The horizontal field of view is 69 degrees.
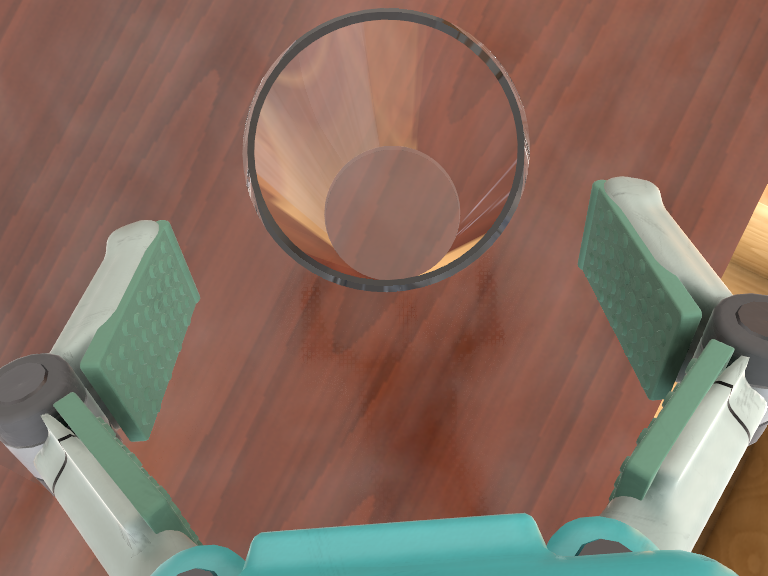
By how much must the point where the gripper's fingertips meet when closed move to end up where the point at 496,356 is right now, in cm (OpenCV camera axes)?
(4.8, 4.1, 10.0)

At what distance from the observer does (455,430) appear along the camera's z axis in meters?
0.235

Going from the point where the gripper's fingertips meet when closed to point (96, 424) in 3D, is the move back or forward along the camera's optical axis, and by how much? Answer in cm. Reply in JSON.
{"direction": "back", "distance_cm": 4.9}

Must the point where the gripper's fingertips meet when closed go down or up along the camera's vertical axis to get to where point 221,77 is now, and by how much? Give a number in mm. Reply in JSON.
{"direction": "up", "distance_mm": 81}

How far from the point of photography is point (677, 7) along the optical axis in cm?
24.0

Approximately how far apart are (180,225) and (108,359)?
15.4 centimetres

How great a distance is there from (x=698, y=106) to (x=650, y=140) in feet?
0.082

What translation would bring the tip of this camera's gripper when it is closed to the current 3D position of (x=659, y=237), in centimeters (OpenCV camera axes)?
(5.3, 0.2, -2.8)

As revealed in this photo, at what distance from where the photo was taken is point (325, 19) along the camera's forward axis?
24.5cm

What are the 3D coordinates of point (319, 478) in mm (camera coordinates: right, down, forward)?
(-27, 80, 236)

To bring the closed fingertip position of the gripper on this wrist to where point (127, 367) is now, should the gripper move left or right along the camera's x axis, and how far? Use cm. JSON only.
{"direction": "left", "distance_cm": 4.8}

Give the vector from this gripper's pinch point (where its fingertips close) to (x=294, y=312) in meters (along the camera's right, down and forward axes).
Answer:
(-0.038, 0.022, 0.104)

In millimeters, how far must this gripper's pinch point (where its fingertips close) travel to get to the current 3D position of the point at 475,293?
110

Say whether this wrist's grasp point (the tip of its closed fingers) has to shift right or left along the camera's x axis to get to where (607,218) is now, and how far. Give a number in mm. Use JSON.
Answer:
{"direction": "right", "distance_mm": 48}

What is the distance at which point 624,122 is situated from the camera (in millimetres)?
238

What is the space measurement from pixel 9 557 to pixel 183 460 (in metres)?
0.085

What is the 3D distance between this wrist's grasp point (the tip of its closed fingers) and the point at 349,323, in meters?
0.107

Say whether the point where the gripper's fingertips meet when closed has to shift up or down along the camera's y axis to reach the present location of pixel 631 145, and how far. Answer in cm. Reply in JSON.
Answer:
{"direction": "up", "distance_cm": 4.9}

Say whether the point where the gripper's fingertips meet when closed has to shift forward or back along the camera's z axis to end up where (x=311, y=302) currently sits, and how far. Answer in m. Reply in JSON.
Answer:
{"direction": "forward", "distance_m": 0.104}

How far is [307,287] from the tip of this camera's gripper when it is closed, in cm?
11.0
